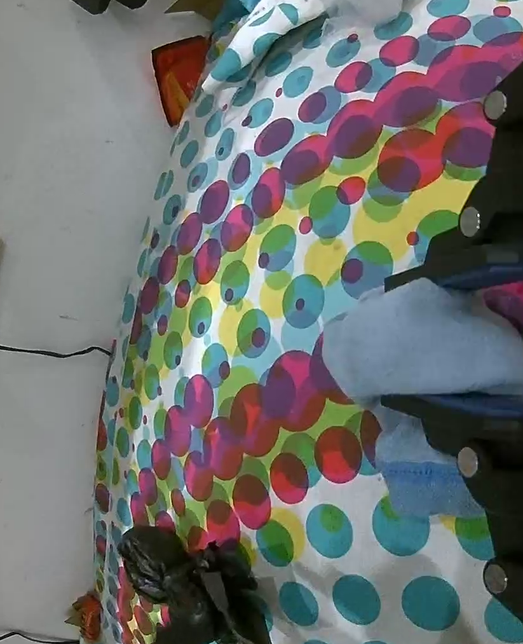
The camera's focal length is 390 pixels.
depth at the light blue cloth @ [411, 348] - 8.8 centimeters.
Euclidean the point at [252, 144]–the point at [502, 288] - 16.9 centimeters.
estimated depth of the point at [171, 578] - 17.3 centimeters.
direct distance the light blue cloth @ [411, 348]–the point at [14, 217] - 28.6 centimeters.
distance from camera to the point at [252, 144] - 22.1 centimeters.
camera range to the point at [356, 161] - 16.4 centimeters.
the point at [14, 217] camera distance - 24.6 centimeters.
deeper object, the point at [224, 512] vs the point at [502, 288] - The point at [224, 512].
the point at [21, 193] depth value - 24.4 centimeters.
